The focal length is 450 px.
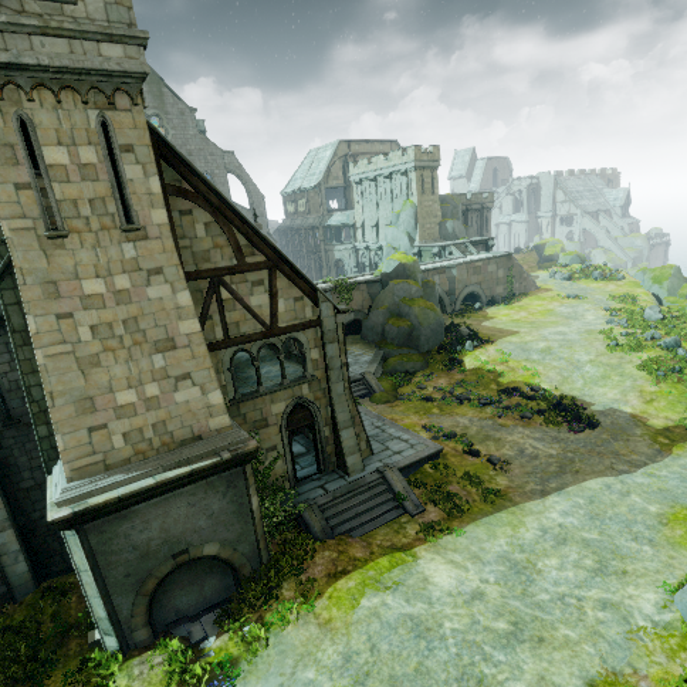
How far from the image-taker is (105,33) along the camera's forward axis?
1075 cm

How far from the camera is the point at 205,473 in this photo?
12.9 meters

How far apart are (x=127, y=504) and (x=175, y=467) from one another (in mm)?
1455

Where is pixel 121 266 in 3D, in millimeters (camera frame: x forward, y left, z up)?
(11886, 5562, 1909)

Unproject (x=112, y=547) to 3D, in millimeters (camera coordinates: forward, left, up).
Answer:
(12043, 6116, -5442)

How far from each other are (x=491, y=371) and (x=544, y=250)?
46215 millimetres

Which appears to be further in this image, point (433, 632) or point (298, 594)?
point (298, 594)

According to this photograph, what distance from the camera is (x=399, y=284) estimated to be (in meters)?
37.0

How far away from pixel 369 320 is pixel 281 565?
85.0 feet

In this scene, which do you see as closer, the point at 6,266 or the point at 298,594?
the point at 6,266

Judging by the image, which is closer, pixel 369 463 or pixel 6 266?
pixel 6 266

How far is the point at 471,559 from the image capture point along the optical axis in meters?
14.7

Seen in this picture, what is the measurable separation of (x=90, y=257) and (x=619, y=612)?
16.8 m

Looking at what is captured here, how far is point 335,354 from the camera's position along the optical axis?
18.0 metres

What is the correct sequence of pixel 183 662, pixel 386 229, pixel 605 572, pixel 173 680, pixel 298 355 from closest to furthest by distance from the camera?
pixel 173 680, pixel 183 662, pixel 605 572, pixel 298 355, pixel 386 229

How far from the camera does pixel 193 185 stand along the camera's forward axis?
47.6 feet

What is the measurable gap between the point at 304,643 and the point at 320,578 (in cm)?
237

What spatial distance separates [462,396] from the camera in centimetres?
2762

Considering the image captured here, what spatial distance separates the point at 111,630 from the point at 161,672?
6.00ft

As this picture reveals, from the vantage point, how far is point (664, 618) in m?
11.4

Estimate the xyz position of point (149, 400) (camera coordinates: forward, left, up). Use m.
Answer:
(12.48, 5.21, -1.59)

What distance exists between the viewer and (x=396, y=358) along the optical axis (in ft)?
113

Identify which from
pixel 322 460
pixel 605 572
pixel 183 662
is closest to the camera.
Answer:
pixel 183 662
